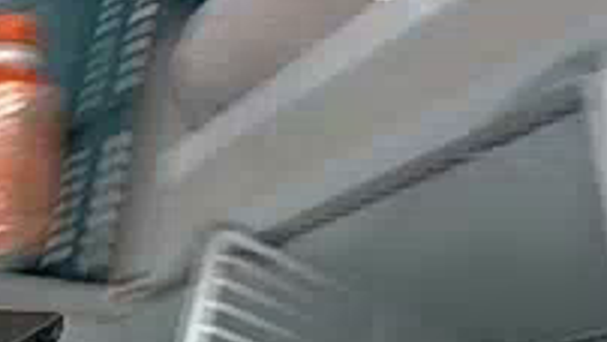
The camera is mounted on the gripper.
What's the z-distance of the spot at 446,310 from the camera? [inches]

22.5 inches

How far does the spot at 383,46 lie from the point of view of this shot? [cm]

33.0 centimeters

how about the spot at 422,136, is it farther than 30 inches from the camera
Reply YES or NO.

NO

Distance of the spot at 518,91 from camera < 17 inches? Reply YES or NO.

YES

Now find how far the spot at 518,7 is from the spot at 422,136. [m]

0.106 meters

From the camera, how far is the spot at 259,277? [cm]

53.2 centimeters

